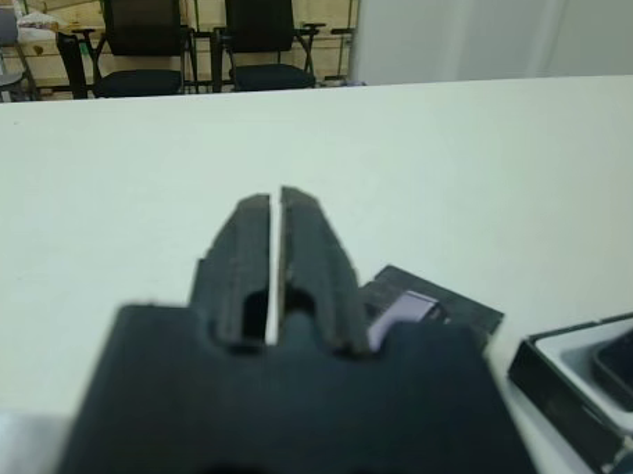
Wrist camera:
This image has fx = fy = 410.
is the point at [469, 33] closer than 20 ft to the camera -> yes
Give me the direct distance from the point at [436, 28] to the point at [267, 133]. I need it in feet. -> Approximately 8.6 ft.
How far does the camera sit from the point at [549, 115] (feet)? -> 1.8 ft from the camera.
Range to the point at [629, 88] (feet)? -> Estimated at 2.4 ft.
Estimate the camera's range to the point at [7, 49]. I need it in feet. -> That's 7.0 ft.
